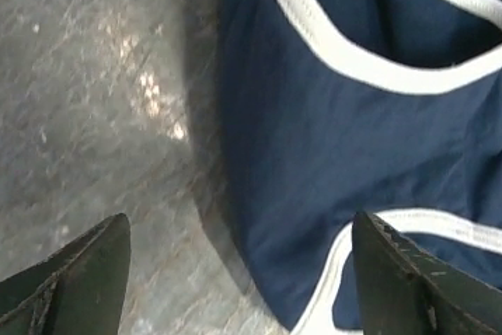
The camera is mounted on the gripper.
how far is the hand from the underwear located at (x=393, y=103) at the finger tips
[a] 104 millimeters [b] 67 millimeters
b
